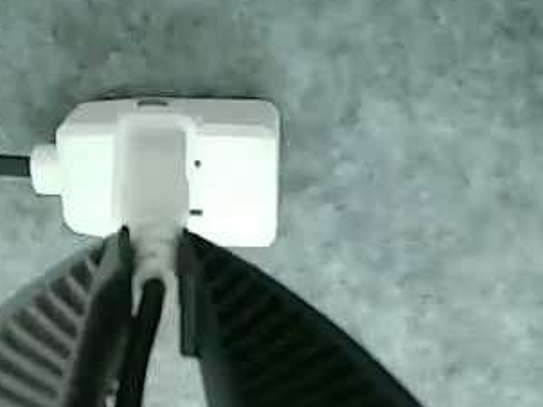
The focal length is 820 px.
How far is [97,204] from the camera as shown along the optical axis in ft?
0.573

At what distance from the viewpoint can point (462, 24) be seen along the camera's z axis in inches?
7.10

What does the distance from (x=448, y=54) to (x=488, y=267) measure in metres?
0.058

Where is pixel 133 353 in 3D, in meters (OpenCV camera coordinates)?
(-0.019, 0.021, 0.116)

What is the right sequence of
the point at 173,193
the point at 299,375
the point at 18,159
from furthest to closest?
the point at 18,159
the point at 173,193
the point at 299,375

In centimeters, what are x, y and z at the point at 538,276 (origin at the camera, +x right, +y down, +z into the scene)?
(6.7, 1.8, 21.4)

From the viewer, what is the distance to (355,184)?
200 millimetres

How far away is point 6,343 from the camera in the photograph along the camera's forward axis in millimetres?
103

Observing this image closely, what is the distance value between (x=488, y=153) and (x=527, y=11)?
0.035 m

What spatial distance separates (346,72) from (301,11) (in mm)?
18

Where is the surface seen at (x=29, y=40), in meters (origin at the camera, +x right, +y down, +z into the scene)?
(-0.055, -0.037, 0.180)

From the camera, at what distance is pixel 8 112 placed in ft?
0.621

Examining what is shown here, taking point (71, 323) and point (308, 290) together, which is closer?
point (71, 323)

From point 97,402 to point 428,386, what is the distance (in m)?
0.148

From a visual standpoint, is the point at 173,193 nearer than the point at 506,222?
Yes

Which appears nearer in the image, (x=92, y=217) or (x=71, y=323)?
(x=71, y=323)

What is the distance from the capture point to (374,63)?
0.185 metres

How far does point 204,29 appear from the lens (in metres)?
0.180

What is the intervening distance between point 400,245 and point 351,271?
0.55 inches

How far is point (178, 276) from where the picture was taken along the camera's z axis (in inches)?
4.99

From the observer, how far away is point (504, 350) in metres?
0.226

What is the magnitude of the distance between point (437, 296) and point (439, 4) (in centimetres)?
7.7

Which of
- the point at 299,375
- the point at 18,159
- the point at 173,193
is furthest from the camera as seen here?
the point at 18,159
